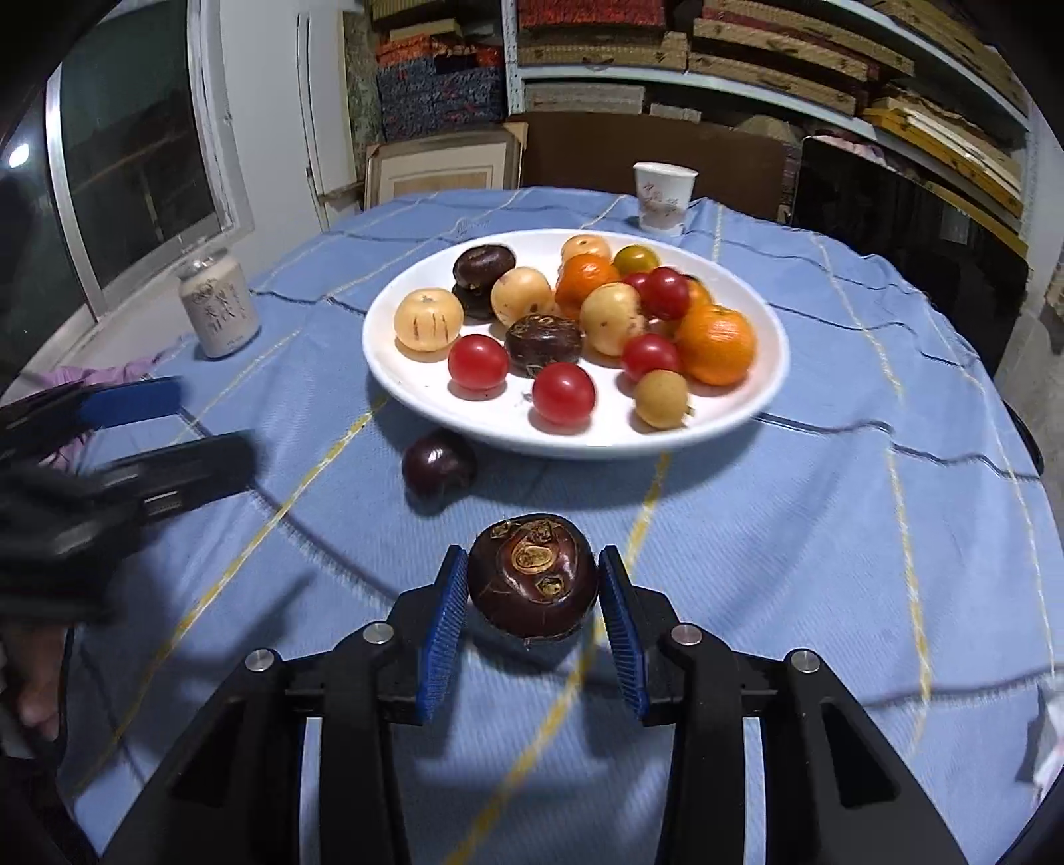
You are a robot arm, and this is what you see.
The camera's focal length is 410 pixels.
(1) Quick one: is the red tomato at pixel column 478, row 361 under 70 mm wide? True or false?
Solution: True
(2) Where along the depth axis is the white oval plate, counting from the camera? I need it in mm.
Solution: 149
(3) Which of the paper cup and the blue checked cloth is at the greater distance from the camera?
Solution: paper cup
